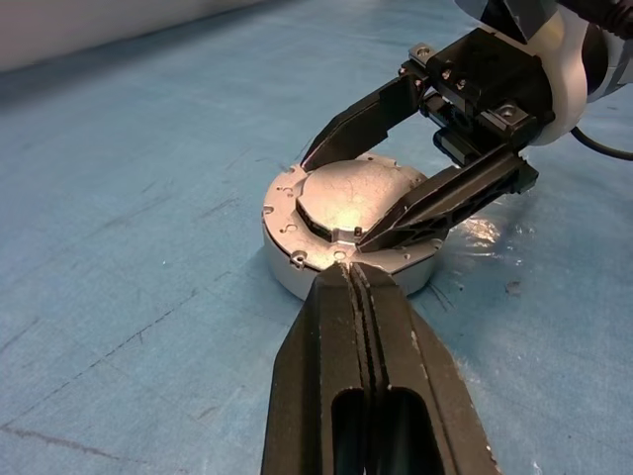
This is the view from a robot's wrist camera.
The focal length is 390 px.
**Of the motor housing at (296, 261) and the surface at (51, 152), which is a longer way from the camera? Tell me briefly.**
Probably the surface at (51, 152).

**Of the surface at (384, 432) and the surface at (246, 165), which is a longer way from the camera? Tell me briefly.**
Probably the surface at (246, 165).

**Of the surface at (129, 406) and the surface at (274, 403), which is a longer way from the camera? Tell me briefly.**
Probably the surface at (129, 406).

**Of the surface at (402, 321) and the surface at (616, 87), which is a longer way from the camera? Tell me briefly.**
Probably the surface at (616, 87).

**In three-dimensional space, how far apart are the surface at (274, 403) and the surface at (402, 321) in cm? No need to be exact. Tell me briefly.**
It's about 3 cm.

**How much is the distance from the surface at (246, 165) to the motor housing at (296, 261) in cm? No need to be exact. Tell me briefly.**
Around 15 cm, point to point.

